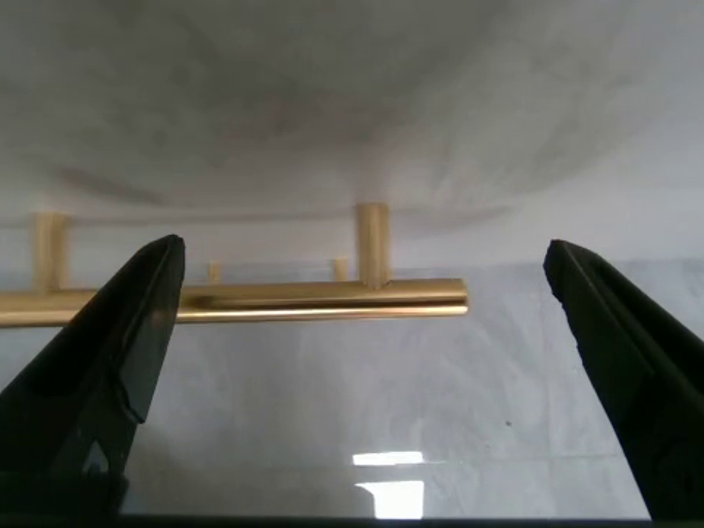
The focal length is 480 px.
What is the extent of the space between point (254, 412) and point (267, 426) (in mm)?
20

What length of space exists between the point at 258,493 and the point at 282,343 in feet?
0.54

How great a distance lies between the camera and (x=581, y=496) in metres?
0.53

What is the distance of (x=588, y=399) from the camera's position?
52.8 centimetres

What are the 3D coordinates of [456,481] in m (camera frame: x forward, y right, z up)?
(0.522, 0.112, -0.235)

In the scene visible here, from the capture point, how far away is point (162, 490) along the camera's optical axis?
20.21 inches

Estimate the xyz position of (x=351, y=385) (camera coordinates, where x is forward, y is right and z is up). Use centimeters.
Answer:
(52.2, -0.2, -13.1)

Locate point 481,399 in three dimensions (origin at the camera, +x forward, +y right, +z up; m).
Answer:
(0.526, 0.140, -0.147)

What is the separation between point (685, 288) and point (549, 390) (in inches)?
7.41

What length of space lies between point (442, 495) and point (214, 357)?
0.29 m

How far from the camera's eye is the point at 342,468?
51.9 centimetres

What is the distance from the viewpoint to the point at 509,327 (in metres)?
0.53

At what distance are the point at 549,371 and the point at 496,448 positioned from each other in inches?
3.95

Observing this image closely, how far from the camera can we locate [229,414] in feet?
1.70

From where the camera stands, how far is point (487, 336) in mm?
528

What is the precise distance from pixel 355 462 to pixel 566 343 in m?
0.26

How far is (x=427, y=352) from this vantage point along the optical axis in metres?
0.53

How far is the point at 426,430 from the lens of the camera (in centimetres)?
52.3
